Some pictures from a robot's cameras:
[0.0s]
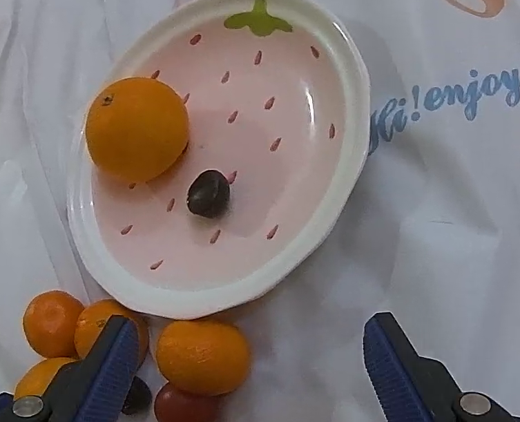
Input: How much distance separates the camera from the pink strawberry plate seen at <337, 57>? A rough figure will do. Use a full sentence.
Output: From where the picture was taken, the pink strawberry plate seen at <337, 57> is about 20 centimeters away.
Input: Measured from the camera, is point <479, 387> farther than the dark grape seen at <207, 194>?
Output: No.
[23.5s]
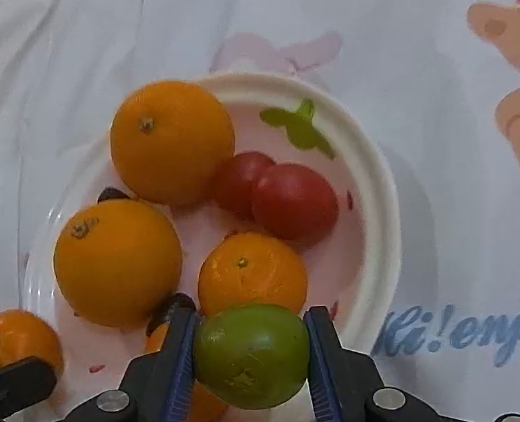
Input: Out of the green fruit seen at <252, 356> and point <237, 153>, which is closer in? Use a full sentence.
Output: Looking at the green fruit seen at <252, 356> and point <237, 153>, the camera sits closer to the green fruit seen at <252, 356>.
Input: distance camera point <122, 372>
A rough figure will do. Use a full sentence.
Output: The range from the camera to point <122, 372> is 19 centimeters.
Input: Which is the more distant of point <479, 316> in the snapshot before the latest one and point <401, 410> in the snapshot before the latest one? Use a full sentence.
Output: Of the pair point <479, 316> in the snapshot before the latest one and point <401, 410> in the snapshot before the latest one, the one farther out is point <479, 316> in the snapshot before the latest one.
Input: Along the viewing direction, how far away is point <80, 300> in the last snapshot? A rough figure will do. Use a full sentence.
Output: Along the camera's viewing axis, point <80, 300> in the last snapshot is 17 centimeters out.
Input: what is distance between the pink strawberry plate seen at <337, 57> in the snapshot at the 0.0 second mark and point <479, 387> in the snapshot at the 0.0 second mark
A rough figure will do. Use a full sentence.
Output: The direct distance between the pink strawberry plate seen at <337, 57> in the snapshot at the 0.0 second mark and point <479, 387> in the snapshot at the 0.0 second mark works out to 17 centimeters.
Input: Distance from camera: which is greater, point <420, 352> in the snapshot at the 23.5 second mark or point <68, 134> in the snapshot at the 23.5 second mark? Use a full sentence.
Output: Ranking point <420, 352> in the snapshot at the 23.5 second mark and point <68, 134> in the snapshot at the 23.5 second mark by depth, the farther comes out as point <68, 134> in the snapshot at the 23.5 second mark.
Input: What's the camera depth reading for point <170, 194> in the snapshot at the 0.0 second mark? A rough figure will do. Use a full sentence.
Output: Looking through the camera, point <170, 194> in the snapshot at the 0.0 second mark is about 25 centimeters away.
